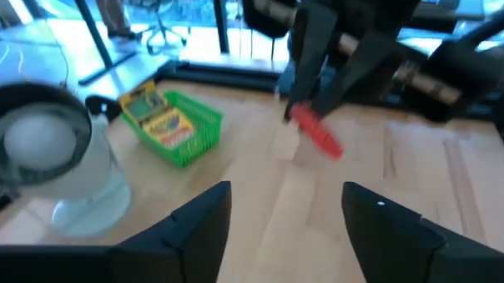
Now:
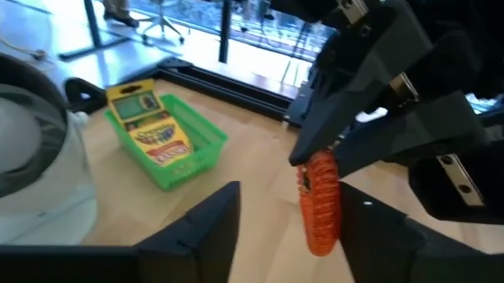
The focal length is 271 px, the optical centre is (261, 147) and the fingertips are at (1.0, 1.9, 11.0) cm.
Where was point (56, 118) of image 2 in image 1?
[83, 125]
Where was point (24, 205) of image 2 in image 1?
[70, 193]
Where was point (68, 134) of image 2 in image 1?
[92, 135]
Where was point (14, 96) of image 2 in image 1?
[50, 111]
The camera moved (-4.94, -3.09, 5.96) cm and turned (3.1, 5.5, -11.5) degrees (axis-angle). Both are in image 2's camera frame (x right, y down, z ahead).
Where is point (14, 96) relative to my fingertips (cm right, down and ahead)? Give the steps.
In image 1: (50, 111)
Lens distortion: small
With the camera's turn undone = (50, 111) rotated by (-3.1, -5.5, 11.5) degrees = (19, 76)
Parallax in y = 76 - 96 = -20 px
Pixels from centre = 76 - 147 = -71 px
Depth = (focal length · move down - pixels from centre · move ahead) / parallax = (271 · (-3.09) - (-71) · 5.96) / (-20) = (-837.39 - (-423.16)) / (-20) = -414.23 / (-20) = 20.7 cm
Right of the camera ≈ -19.1 cm
Down from the camera ≈ -3.9 cm
From the fingertips = (right, down, depth) - fingertips = (-19.1, -3.9, 20.7) - (1.0, 1.9, 11.0) = (-20.1, -5.8, 9.7) cm
Between the fingers? no
